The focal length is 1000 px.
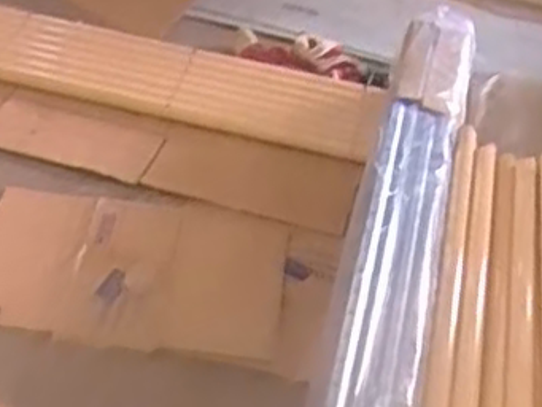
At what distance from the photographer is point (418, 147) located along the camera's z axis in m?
1.343

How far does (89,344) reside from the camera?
1.215 meters

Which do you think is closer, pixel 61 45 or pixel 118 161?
pixel 118 161

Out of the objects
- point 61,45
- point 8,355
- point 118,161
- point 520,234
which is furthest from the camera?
point 61,45

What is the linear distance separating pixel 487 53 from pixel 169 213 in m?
0.802

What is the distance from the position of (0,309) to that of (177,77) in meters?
0.537

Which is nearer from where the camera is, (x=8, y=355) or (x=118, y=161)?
(x=8, y=355)

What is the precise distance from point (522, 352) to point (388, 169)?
285 millimetres

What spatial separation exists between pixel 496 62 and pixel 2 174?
95.8 centimetres

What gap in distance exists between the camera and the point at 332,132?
1.580 metres

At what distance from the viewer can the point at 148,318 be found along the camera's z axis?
1258 millimetres

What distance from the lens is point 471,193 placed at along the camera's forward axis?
134.3cm

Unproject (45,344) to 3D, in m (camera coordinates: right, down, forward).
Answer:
(-0.270, 0.168, 1.188)

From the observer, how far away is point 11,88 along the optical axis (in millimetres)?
1548

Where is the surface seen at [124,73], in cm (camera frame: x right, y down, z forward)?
(-23.0, -20.4, 157.5)

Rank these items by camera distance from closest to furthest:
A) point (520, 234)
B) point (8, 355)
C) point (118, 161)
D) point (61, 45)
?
point (8, 355) → point (520, 234) → point (118, 161) → point (61, 45)

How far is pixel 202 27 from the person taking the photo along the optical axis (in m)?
1.791

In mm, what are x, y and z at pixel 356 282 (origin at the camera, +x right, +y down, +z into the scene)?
(94, 87, 1115)

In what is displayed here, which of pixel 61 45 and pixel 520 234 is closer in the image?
pixel 520 234

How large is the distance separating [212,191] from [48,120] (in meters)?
0.273

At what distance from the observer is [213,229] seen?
53.59 inches

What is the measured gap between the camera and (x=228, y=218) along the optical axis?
1398 millimetres

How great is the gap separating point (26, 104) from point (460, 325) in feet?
2.454
